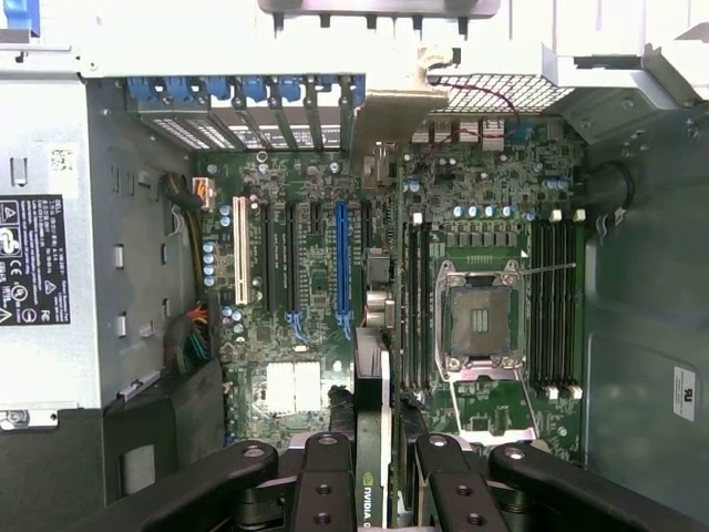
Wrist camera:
In camera coordinates, the spot at pixel x=268, y=193 has a depth of 36.0 cm.
Measured point to point, the spot at pixel x=561, y=361 and the green main board at x=298, y=288 are 23.3 cm apart.
Seen from the camera, of the spot at pixel x=78, y=247 and the green main board at x=298, y=288 the further one is the green main board at x=298, y=288.
